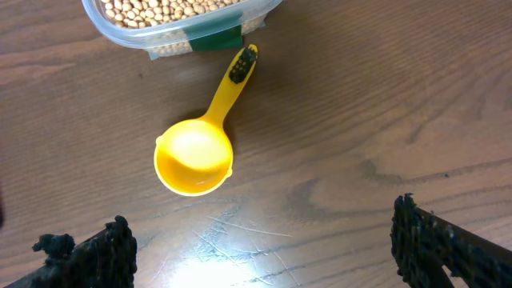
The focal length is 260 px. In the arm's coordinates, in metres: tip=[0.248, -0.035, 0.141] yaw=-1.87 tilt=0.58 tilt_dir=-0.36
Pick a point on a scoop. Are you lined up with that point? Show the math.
Scoop: pixel (194, 161)
Going straight down, the gripper lands at: (246, 203)
Gap right in the image ≈ -0.047 m
Gap up in the image ≈ 0.038 m
Image right, in the arm's axes = (cos(yaw), sin(yaw)) = (cos(-1.87), sin(-1.87)) = (-0.295, -0.956)
Image up, in the arm's axes = (-sin(yaw), cos(yaw)) = (0.956, -0.295)
Move = gap right · image right + gap up · image up = -0.047 · (-0.295, -0.956) + 0.038 · (0.956, -0.295) = (0.050, 0.034) m
Goal = tip + move = (0.248, -0.035) + (0.050, 0.034) = (0.298, -0.001) m
Distance to move = √(0.050² + 0.034²) = 0.060 m
Lined up (within 0.02 m)? 0.060 ≥ 0.02, so no
